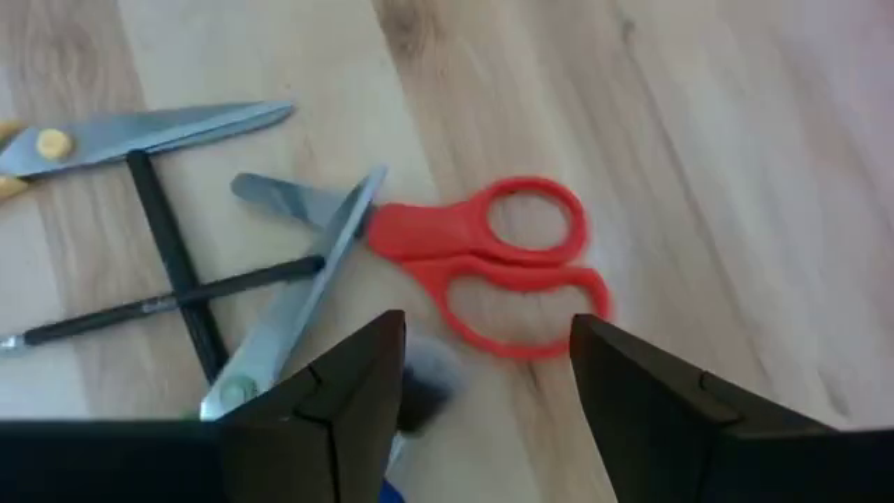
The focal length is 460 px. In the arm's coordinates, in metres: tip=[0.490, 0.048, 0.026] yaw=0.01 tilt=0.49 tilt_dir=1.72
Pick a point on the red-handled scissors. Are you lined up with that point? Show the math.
Red-handled scissors: at (489, 259)
Going straight down, the gripper lands at: (488, 326)
Gap right in the image ~ 0.000 m
Gap up in the image ~ 0.021 m
Image right, in the arm's axes = (cos(yaw), sin(yaw)) = (cos(0.01), sin(0.01)) = (1.000, 0.010)
Image up, in the arm's axes = (-sin(yaw), cos(yaw)) = (-0.010, 1.000)
Move = gap right * image right + gap up * image up = 0.000 * (1.000, 0.010) + 0.021 * (-0.010, 1.000) = (0.000, 0.021) m
New position = tip + move = (0.490, 0.048) + (0.000, 0.021) = (0.490, 0.069) m
Length of the move = sqrt(0.000**2 + 0.021**2) = 0.021 m
Lined up (within 0.02 m)? 0.021 >= 0.02, so no
